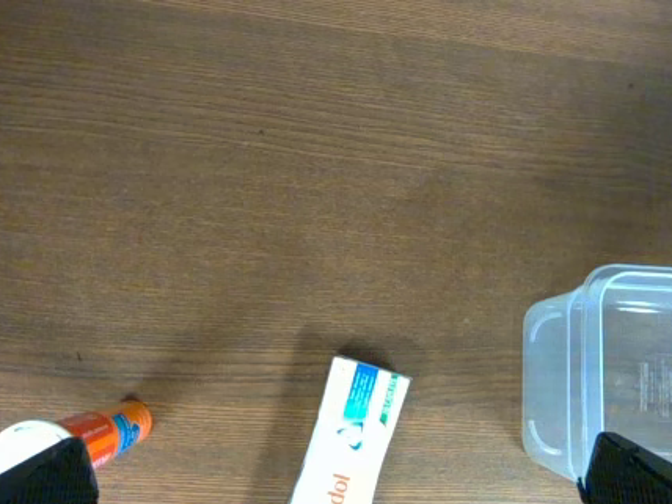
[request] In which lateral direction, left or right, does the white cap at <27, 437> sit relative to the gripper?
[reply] I'm going with left.
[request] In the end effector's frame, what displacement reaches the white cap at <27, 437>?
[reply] Move 12.0 centimetres left, 6.4 centimetres down and 7.5 centimetres forward.
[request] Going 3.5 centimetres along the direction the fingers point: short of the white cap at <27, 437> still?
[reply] Yes.
